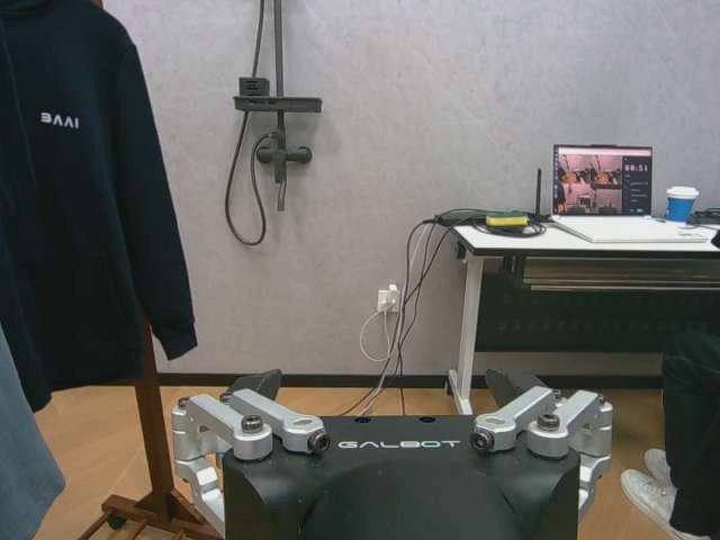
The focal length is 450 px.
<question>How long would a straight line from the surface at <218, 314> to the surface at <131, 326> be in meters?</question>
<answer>The actual distance between the surface at <218, 314> and the surface at <131, 326> is close to 0.98 m.</answer>
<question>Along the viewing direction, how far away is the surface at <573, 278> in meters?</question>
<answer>The surface at <573, 278> lies at roughly 1.25 m from the camera.</answer>
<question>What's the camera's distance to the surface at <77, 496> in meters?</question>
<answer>From where the picture was taken, the surface at <77, 496> is about 1.26 m away.</answer>
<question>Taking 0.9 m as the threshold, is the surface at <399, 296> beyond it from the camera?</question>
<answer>yes</answer>
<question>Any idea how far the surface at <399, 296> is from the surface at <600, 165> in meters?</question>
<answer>The segment joining the surface at <399, 296> and the surface at <600, 165> has a length of 0.82 m.</answer>
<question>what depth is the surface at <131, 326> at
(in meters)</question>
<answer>The depth of the surface at <131, 326> is 0.78 m.</answer>
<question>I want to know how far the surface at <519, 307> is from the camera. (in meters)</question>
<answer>The depth at the surface at <519, 307> is 1.55 m.</answer>
